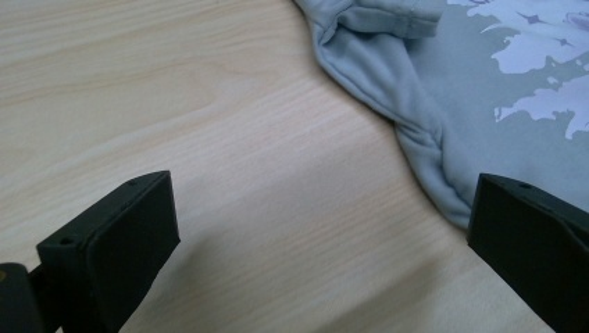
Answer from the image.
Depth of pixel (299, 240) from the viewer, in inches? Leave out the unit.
4.2
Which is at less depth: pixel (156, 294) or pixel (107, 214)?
pixel (107, 214)
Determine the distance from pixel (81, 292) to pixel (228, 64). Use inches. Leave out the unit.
4.5
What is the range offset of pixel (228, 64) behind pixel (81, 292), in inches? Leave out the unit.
3.4
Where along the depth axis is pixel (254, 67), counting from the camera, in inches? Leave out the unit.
5.6
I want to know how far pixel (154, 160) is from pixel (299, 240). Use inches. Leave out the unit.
2.6
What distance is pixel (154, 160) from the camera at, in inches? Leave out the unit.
4.7
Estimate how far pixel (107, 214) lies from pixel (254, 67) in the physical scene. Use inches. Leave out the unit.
4.0
